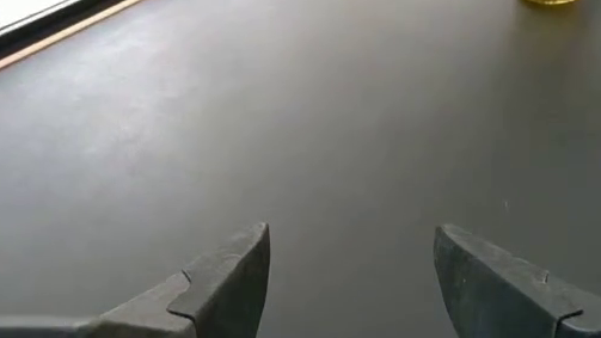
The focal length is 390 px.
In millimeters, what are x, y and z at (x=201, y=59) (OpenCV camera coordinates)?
(-87, -97, 350)

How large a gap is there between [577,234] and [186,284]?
0.22m

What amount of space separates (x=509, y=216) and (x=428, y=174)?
0.05 m

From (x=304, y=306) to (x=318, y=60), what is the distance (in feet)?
0.69

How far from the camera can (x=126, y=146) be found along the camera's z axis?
11.32 inches

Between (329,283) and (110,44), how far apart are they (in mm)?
324

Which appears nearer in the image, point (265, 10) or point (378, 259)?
point (378, 259)

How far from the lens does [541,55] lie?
30.2cm

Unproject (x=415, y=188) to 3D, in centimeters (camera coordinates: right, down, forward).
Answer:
(7.1, 1.2, 23.4)

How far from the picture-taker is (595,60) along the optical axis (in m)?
0.29

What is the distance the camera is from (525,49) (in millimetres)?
310

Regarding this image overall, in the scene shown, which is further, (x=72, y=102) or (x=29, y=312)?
(x=72, y=102)

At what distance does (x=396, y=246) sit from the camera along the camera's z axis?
8.29 inches

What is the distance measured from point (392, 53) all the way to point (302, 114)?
10.3 cm

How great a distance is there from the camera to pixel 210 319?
0.209ft

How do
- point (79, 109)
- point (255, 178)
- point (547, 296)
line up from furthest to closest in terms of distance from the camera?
point (79, 109) → point (255, 178) → point (547, 296)

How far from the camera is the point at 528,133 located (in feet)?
0.83

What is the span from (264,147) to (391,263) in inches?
4.66

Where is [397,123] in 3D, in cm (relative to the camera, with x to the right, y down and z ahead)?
(6.9, -3.2, 27.2)

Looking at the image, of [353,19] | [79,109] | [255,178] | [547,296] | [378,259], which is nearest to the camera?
[547,296]

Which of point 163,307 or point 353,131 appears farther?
point 353,131

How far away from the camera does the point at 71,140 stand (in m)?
0.30

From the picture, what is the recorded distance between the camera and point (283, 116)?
290 millimetres
